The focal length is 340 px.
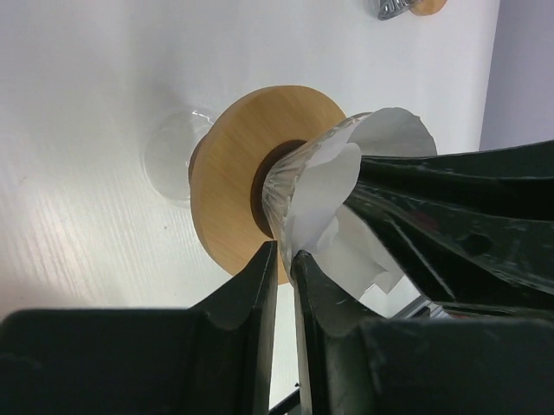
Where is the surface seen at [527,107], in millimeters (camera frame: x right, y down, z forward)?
(473, -193, 643)

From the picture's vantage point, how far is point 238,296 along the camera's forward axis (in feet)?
0.282

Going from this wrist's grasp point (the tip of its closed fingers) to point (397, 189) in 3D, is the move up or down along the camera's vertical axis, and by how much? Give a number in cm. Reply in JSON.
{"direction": "up", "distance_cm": 2.7}

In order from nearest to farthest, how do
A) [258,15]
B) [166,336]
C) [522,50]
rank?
1. [166,336]
2. [258,15]
3. [522,50]

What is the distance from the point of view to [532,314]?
107mm

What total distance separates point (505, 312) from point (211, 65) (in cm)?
28.2

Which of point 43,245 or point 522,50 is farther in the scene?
point 522,50

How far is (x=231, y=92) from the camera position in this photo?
317mm

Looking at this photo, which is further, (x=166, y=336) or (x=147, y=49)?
(x=147, y=49)

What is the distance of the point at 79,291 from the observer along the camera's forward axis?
0.908 ft

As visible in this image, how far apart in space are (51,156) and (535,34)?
77.2cm

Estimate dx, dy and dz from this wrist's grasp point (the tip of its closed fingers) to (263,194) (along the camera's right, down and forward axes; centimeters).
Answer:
(-1.1, -2.7, 3.9)

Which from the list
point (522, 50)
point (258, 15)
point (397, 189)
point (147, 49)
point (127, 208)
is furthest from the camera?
point (522, 50)

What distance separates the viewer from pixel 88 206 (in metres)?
0.265

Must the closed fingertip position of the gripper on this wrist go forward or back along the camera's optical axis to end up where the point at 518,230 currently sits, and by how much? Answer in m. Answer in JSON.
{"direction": "back", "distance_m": 0.047}

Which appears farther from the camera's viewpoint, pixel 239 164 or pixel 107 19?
pixel 107 19

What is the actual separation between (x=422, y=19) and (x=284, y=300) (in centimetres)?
43.0

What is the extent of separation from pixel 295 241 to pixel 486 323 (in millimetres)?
105

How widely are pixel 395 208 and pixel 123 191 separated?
0.745 ft

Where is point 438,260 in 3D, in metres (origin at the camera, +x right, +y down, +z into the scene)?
(0.063, 0.021, 0.134)

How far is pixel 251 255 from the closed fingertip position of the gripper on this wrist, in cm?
5.4

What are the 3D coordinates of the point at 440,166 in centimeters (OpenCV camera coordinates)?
(6.3, -1.7, 13.4)

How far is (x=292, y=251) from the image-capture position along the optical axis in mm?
137

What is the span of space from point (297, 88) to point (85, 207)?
0.193 metres

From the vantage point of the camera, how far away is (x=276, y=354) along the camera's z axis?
455mm

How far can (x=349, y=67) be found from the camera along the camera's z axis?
403mm

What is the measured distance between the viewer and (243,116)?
6.86 inches
